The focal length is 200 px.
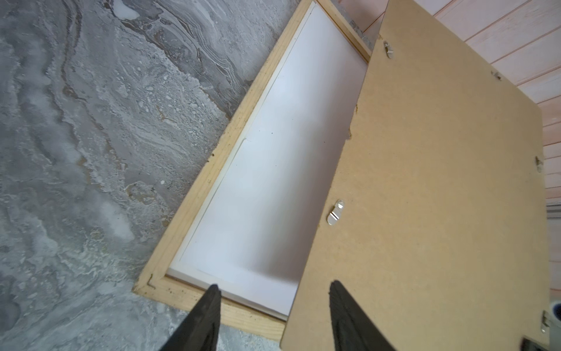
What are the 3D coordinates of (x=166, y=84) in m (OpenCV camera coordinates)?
(-0.104, -0.087, 0.190)

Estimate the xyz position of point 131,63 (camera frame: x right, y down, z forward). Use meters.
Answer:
(-0.129, -0.099, 0.178)

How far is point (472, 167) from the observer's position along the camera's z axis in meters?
0.214

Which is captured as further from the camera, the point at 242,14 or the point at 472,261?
the point at 242,14

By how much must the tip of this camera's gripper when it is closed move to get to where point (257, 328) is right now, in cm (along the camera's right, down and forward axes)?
(-1.5, 7.2, 8.2)

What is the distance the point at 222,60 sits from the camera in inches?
8.85

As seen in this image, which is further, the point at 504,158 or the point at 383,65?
the point at 504,158

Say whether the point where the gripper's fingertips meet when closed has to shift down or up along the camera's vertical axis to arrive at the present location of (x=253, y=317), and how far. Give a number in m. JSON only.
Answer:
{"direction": "down", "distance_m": 0.063}

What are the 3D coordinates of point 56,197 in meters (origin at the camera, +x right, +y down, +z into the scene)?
(-0.154, 0.010, 0.139)

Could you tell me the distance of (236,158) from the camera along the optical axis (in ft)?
0.694

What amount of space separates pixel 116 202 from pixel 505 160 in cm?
41.2

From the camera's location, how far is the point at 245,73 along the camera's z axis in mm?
238

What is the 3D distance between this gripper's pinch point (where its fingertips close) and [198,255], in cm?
10.9

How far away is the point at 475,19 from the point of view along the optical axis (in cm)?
33.3

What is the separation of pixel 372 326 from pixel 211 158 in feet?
0.528

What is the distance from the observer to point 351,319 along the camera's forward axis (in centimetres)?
6.9

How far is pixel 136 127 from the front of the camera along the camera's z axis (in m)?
0.171

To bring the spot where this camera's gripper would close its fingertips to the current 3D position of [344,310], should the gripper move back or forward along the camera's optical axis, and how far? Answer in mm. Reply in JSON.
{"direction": "back", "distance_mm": 20}

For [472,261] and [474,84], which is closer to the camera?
[472,261]

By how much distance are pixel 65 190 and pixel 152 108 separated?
88mm

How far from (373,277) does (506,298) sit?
0.532ft

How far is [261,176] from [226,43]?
0.152 m

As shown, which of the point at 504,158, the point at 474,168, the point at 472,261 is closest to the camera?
the point at 472,261

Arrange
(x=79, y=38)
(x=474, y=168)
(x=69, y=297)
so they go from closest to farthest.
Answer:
1. (x=69, y=297)
2. (x=79, y=38)
3. (x=474, y=168)

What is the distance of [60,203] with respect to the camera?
0.139 meters

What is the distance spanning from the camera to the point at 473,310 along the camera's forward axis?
18.1 cm

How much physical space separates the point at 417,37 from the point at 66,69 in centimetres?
34.8
